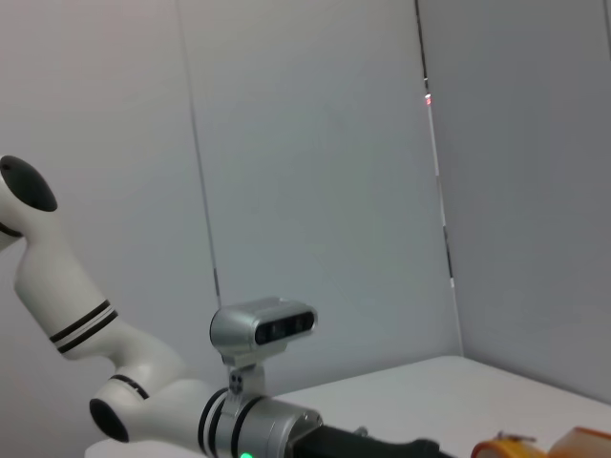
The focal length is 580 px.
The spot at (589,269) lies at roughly 29.9 inches from the camera.
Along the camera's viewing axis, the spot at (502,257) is 35.9 inches out.
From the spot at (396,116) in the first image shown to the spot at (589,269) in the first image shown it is 16.0 inches.
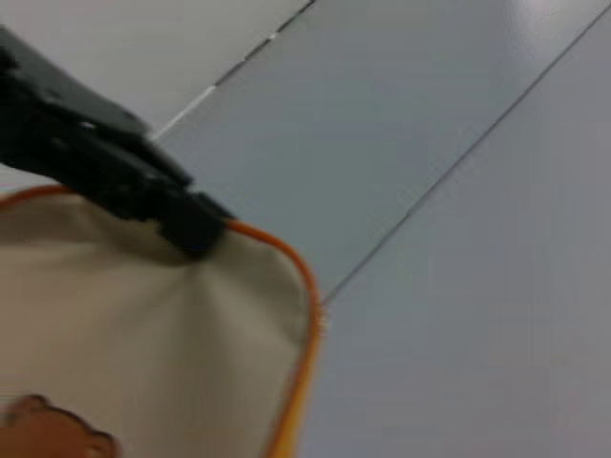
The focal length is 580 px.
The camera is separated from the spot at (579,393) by 20.3 inches.
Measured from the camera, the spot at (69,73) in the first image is 32.6 inches away.
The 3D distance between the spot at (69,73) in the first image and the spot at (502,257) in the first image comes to 27.6 inches.
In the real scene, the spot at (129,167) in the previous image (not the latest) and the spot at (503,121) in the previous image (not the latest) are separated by 21.9 inches, point to point.
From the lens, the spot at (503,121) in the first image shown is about 33.9 inches away.
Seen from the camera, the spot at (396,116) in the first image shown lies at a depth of 39.3 inches.
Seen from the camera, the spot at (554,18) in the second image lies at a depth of 27.7 inches.
